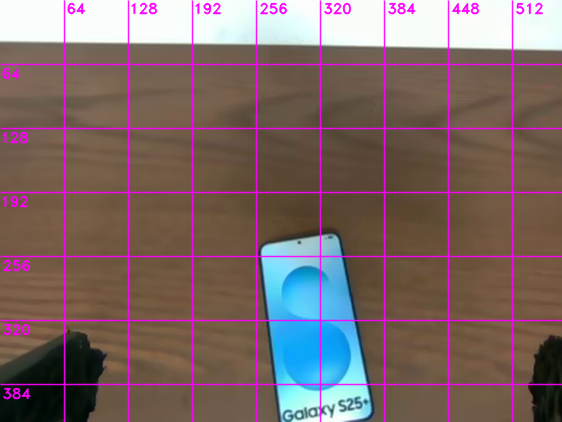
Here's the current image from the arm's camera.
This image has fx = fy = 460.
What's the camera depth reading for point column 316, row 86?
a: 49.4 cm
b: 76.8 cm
a
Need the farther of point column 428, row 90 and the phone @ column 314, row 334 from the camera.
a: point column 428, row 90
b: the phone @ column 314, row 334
a
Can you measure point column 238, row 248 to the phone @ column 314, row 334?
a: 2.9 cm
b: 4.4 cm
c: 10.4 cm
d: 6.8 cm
c
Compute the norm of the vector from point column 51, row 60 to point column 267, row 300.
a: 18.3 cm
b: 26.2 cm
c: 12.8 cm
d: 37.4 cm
d
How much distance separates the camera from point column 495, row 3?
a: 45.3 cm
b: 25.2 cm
a
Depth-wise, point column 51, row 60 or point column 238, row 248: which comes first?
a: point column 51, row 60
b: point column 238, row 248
b
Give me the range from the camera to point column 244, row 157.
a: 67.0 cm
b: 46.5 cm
b
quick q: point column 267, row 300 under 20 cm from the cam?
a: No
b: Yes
a
